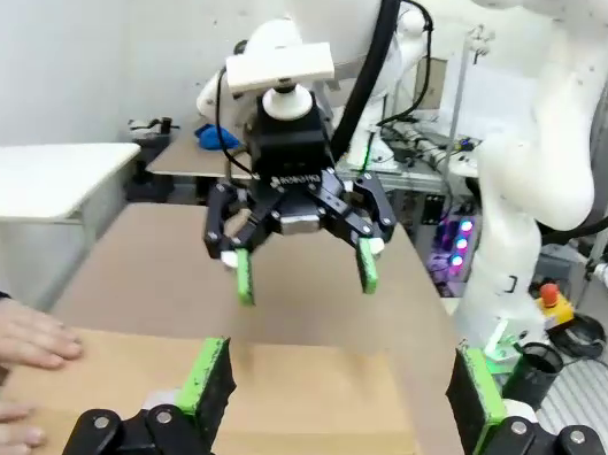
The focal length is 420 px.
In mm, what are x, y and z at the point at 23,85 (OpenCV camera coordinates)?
(-1317, -680, 1573)

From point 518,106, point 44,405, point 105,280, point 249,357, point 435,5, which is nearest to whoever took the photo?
point 44,405

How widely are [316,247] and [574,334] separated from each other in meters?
0.596

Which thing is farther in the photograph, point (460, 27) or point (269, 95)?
point (460, 27)

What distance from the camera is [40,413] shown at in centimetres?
26.3

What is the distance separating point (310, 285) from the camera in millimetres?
648

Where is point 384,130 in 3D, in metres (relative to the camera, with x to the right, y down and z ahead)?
(0.459, -0.562, 2.331)

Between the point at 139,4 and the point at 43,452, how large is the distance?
10.267 ft

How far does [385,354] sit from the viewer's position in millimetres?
367

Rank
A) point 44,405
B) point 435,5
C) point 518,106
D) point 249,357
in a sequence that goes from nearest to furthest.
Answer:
point 44,405, point 249,357, point 518,106, point 435,5

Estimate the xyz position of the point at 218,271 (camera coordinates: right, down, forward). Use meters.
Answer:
(-0.137, 0.070, 0.660)

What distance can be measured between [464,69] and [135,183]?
2.264 m

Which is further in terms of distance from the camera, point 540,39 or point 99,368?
point 540,39

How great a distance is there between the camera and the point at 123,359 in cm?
33.1

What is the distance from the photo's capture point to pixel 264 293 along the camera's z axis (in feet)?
2.028

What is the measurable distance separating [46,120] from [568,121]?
7.272 feet

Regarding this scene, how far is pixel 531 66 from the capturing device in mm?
2760

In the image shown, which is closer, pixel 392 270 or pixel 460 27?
pixel 392 270

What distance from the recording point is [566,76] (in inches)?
19.93

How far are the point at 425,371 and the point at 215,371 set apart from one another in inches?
17.20

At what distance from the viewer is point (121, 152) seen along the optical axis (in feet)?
3.989

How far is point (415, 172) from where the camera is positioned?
1.732 m

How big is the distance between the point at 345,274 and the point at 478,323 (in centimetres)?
26.7
